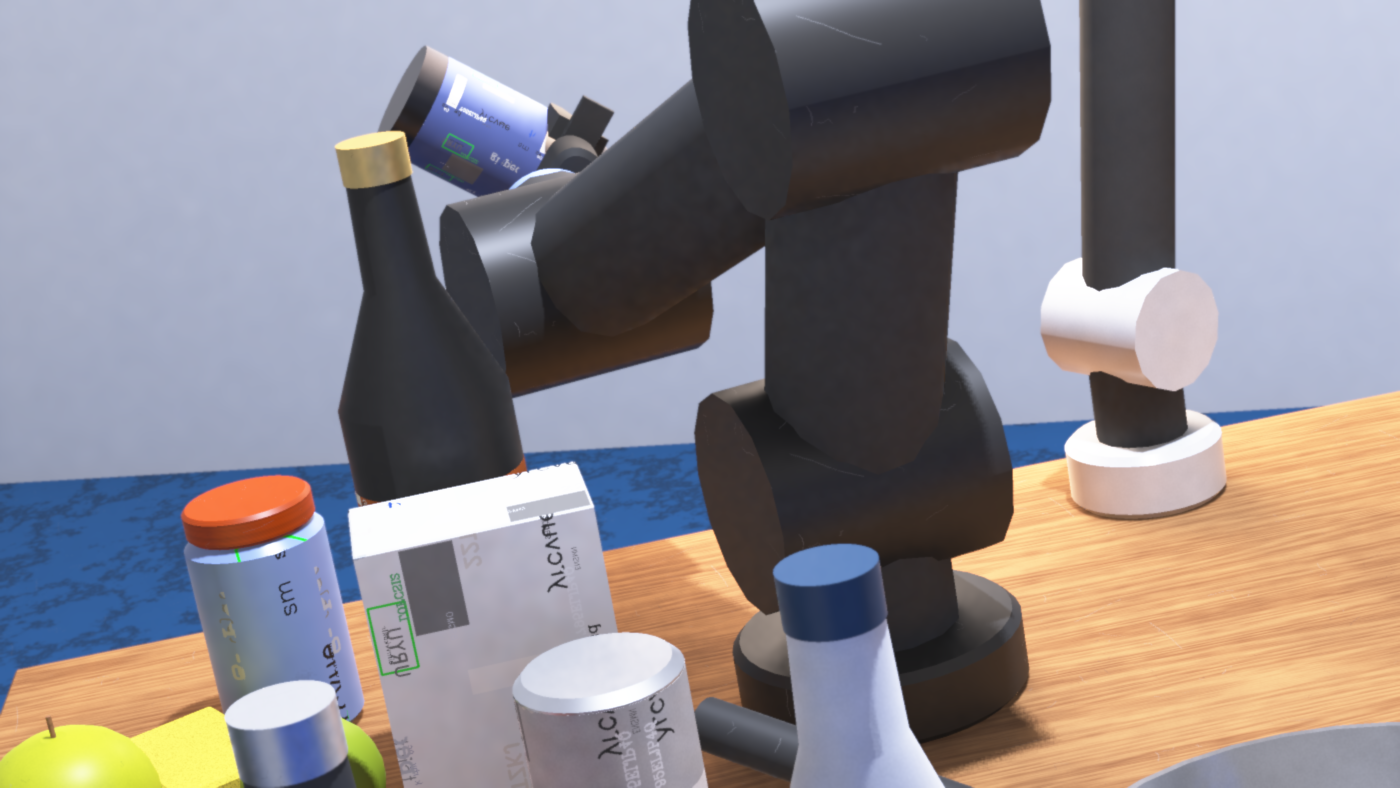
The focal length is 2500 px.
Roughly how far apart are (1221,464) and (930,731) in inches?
12.10

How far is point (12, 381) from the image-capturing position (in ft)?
14.494

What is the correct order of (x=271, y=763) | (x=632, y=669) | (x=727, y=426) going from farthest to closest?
(x=727, y=426), (x=632, y=669), (x=271, y=763)

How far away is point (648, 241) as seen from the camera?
1.127m

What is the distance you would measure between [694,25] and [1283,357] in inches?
112.02

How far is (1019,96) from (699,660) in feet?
1.259

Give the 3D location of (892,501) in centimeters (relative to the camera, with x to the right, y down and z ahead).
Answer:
(8.4, 4.7, 108.9)

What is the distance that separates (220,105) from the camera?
4.110m

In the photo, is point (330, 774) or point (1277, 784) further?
point (1277, 784)

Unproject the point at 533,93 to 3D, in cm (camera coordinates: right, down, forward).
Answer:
(-26.3, -47.4, 393.6)

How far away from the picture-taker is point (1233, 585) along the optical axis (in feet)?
3.992

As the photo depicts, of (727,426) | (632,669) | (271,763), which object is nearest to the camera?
(271,763)

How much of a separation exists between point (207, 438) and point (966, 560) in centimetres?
318.9

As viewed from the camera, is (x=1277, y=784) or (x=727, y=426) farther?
(x=727, y=426)

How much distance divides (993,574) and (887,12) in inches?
16.34

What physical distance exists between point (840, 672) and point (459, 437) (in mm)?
402

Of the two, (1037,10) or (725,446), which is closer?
(1037,10)

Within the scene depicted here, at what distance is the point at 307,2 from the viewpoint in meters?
4.000

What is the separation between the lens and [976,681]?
110.9cm

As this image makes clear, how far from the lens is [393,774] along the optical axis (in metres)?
1.171

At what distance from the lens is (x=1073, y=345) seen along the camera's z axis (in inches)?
51.93

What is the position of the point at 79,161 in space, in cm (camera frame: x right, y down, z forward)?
(-105.0, -39.4, 422.6)

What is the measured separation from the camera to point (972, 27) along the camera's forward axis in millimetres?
959
